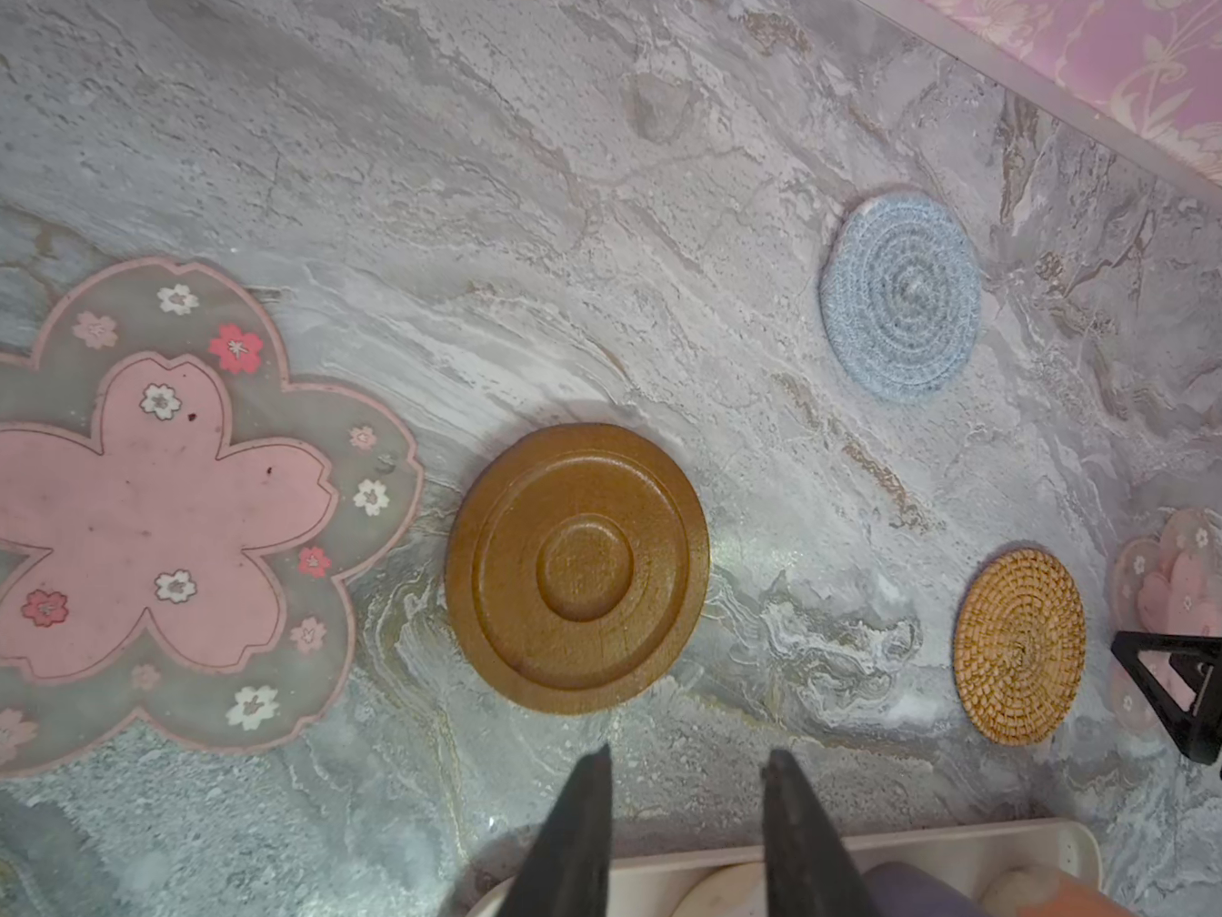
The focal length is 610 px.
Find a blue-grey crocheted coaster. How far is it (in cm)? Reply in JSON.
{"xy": [898, 293], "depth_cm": 32.3}
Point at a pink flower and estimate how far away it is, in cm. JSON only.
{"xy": [237, 346], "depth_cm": 20.8}
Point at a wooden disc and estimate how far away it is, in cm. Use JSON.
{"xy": [577, 550], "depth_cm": 25.4}
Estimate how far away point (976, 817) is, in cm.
35.2
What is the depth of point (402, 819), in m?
0.230
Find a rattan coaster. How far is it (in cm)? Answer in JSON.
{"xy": [1019, 622], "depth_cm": 36.1}
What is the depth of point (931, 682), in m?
0.339
